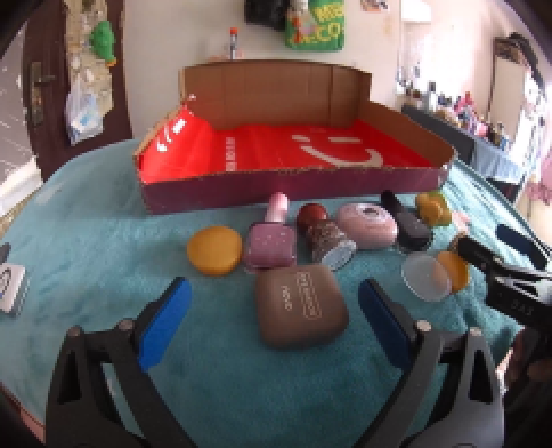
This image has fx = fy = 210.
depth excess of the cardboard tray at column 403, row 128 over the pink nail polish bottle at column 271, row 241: 14.0 centimetres.
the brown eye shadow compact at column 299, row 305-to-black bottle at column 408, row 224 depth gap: 5.0 centimetres.
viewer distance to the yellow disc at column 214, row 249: 13.2 centimetres.
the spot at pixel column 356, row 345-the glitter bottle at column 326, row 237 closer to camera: The spot at pixel column 356, row 345.
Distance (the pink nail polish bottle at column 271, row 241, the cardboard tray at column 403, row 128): 30.3 centimetres.
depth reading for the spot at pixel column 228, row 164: 25.6 centimetres.
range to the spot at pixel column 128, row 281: 12.3 centimetres.
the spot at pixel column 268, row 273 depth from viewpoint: 11.9 centimetres.
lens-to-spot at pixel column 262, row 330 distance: 9.6 centimetres.
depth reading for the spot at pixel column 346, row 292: 12.7 centimetres.
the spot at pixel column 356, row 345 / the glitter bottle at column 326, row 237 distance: 7.1 centimetres.
